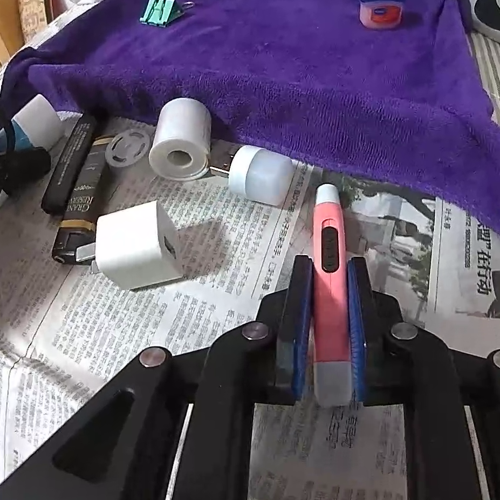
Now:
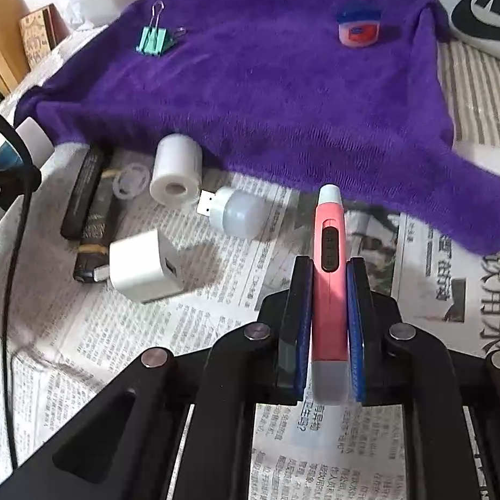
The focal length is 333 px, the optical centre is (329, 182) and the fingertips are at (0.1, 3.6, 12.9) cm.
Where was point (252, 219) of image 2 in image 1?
[280, 181]
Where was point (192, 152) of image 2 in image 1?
[201, 117]
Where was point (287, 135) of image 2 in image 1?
[316, 101]
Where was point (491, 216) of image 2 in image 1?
out of view
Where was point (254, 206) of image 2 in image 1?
[282, 166]
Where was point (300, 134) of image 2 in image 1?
[331, 100]
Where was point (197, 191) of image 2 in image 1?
[204, 162]
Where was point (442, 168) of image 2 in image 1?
[485, 146]
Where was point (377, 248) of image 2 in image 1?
[413, 234]
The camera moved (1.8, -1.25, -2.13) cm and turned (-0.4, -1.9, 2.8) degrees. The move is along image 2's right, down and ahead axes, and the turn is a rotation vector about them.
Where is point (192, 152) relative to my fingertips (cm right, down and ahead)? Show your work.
In image 1: (201, 117)
Lens distortion: small
Corrected for the turn = (201, 117) rotated by (0.4, 1.9, -2.8) degrees = (210, 121)
Parallax in y = 121 - 152 = -31 px
Pixels from centre = 121 - 182 = -61 px
Depth = (focal length * move down - pixels from centre * move ahead) / parallax = (333 * (-1.25) - (-61) * (-2.13)) / (-31) = (-416.25 - 129.93) / (-31) = -546.18 / (-31) = 17.6 cm
Right of the camera ~ -7.8 cm
Down from the camera ~ -1.7 cm
Offset = (right, down, depth) - fingertips = (-7.8, -1.7, 17.6) - (0.1, 3.6, 12.9) = (-7.9, -5.3, 4.7) cm
Would the fingertips close on that exact spot? no
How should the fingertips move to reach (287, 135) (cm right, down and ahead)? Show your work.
In image 1: (316, 101)
Lens distortion: small
Corrected for the turn = (316, 101) rotated by (0.4, 1.9, -2.8) degrees = (323, 99)
Parallax in x = 323 - 287 = 36 px
Pixels from centre = 323 - 329 = -6 px
Depth = (focal length * move right - pixels from centre * move ahead) / parallax = (333 * 1.8 - (-6) * (-2.13)) / 36 = (599.4 - 12.78) / 36 = 586.62 / 36 = 16.3 cm
Right of the camera = (x - centre x) * depth / focal length = (287 - 329) * 16.3 / 333 = -2.1 cm
Down from the camera = (y - centre y) * depth / focal length = (135 - 182) * 16.3 / 333 = -2.3 cm
Offset = (right, down, depth) - fingertips = (-2.1, -2.3, 16.3) - (0.1, 3.6, 12.9) = (-2.2, -5.9, 3.4) cm
Would the fingertips close on that exact spot? no
